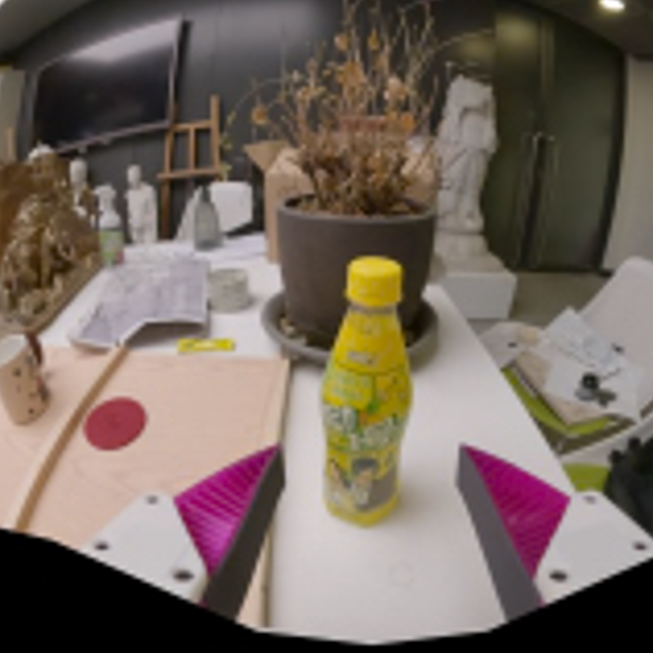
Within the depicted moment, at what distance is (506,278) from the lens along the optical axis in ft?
6.53

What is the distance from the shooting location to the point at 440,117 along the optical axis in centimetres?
223.0

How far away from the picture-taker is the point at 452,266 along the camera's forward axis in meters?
2.07

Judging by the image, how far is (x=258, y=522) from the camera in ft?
0.38

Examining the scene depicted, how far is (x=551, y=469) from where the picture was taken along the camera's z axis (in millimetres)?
316

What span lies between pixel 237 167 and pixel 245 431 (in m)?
2.31

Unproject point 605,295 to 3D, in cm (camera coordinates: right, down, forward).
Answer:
(96.1, -10.4, 97.8)

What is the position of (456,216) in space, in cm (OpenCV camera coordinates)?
(79.9, -68.6, 207.8)

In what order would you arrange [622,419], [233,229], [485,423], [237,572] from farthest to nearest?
[233,229]
[622,419]
[485,423]
[237,572]

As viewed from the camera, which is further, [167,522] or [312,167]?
[312,167]

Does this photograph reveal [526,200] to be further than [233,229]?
Yes

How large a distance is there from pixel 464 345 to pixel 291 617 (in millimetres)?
465

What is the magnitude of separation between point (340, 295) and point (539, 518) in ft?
1.24

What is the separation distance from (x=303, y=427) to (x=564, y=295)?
300.0cm

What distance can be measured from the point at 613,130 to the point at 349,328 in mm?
3998

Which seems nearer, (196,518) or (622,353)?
(196,518)

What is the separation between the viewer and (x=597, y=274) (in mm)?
3048

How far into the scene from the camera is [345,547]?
0.27m

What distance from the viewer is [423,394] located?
17.40 inches

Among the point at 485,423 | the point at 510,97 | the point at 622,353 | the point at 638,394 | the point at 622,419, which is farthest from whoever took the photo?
the point at 510,97

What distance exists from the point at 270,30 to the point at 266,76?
38.2 cm

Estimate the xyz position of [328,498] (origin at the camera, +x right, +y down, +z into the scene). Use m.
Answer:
(-0.002, 0.146, 0.285)

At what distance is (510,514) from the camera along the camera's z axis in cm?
9.7
